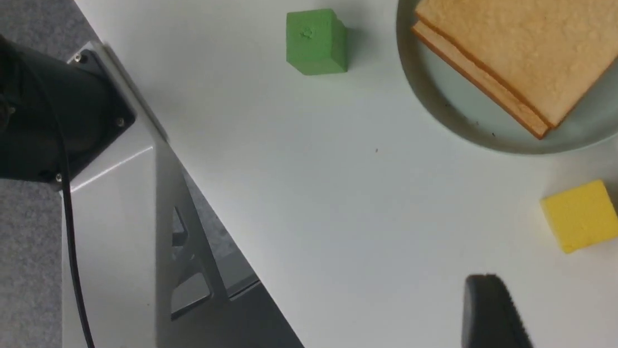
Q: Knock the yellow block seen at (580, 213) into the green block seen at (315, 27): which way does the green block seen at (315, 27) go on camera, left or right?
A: Left.
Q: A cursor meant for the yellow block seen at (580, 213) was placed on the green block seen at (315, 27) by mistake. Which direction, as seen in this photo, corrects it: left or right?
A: Right.
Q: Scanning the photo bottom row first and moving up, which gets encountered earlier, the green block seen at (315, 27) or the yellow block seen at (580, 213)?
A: The yellow block.
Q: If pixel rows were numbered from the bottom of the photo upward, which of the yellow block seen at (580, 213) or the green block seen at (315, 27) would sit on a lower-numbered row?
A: The yellow block.
